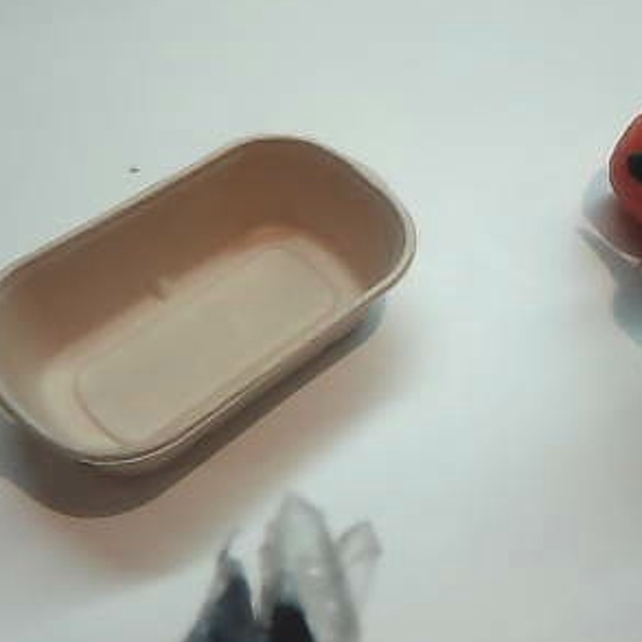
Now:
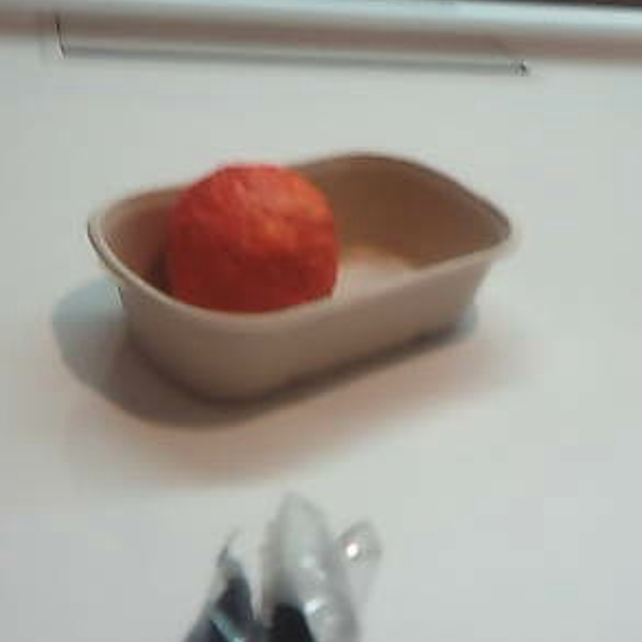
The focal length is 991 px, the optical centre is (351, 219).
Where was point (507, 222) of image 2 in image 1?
[403, 225]
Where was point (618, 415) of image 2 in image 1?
[521, 411]
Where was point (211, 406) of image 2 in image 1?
[126, 481]
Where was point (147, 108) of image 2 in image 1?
[33, 32]
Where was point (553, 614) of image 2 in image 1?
out of view
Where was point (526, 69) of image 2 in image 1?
out of view
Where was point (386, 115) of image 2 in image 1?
out of view
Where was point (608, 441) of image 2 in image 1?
[508, 450]
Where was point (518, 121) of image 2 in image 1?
out of view
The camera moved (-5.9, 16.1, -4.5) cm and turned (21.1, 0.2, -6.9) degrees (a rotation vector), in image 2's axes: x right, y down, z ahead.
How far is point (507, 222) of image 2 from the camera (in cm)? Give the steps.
Match in image 1: (403, 225)
Lens distortion: small
Corrected for the turn = (403, 225) rotated by (-21.1, -0.2, 6.9) degrees = (379, 614)
Shift in y = 614 − 222 = 392 px
Pixels from centre = 614 − 219 = 395 px
Depth = (focal length × move down − pixels from centre × move ahead) / shift = (991 × 16.1 − 395 × (-4.5)) / 392 = (15955.1 − (-1777.5)) / 392 = 17732.6 / 392 = 45.2 cm
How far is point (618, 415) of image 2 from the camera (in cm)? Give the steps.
Match in image 1: (521, 411)
Lens distortion: small
Corrected for the turn = (521, 411) rotated by (-21.1, -0.2, 6.9) degrees = (492, 862)
Shift in y = 862 − 415 = 447 px
Pixels from centre = 862 − 219 = 643 px
Depth = (focal length × move down − pixels from centre × move ahead) / shift = (991 × 16.1 − 643 × (-4.5)) / 447 = (15955.1 − (-2893.5)) / 447 = 18848.6 / 447 = 42.2 cm
